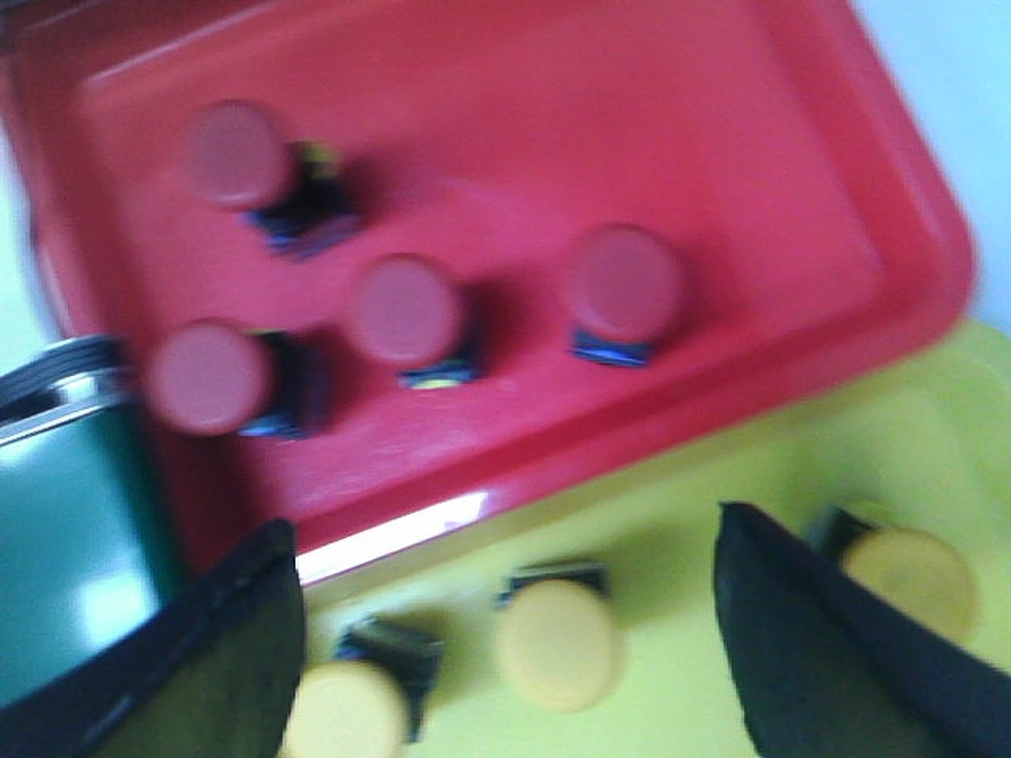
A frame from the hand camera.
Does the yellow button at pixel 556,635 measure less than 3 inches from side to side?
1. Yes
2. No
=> 1
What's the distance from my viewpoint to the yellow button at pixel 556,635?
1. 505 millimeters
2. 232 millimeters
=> 2
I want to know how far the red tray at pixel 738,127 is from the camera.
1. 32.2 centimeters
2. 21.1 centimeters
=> 1
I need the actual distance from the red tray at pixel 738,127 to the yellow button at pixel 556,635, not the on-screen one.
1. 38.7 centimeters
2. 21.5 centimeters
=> 2
